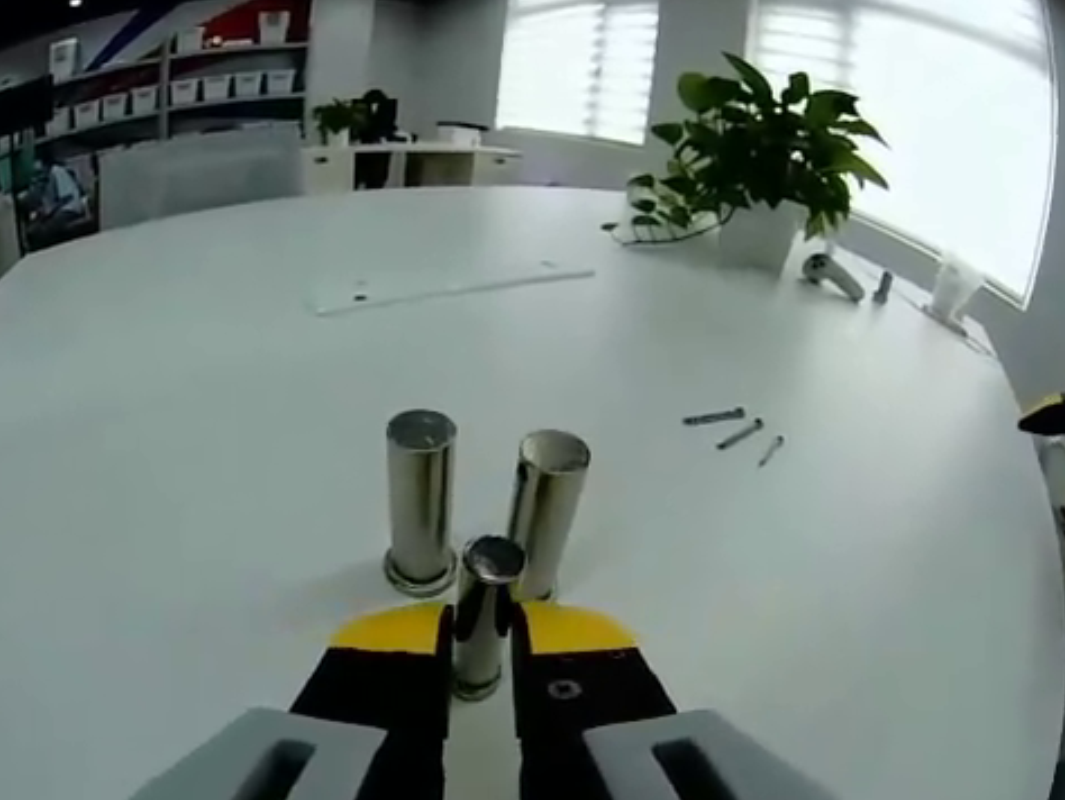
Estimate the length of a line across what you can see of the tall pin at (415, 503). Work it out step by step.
Actual size: about 1.9 cm
Opposite edges: (389, 503), (452, 503)
Size in pixels = 452 - 389 = 63 px
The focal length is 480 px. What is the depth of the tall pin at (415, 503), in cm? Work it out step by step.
Distance = focal length * actual size / size in pixels = 480 * 1.9 / 63 = 14.5 cm
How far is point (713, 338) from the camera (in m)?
0.377
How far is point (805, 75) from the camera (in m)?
0.507
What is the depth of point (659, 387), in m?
0.293
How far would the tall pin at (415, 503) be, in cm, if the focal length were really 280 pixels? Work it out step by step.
Distance = focal length * actual size / size in pixels = 280 * 1.9 / 63 = 8.4 cm
